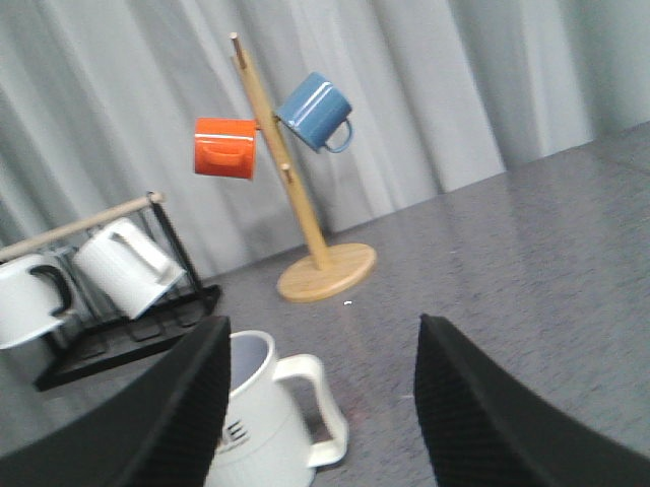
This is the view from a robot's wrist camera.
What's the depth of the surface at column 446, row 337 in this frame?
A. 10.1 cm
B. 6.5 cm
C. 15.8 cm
A

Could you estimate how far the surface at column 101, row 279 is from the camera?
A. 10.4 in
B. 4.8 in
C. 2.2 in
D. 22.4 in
D

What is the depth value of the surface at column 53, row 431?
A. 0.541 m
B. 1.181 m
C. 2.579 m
A

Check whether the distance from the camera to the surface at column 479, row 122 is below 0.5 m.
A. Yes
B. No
B

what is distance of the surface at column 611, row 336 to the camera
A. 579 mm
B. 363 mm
B

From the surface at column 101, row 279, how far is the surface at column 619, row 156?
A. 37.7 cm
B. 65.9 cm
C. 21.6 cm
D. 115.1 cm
B

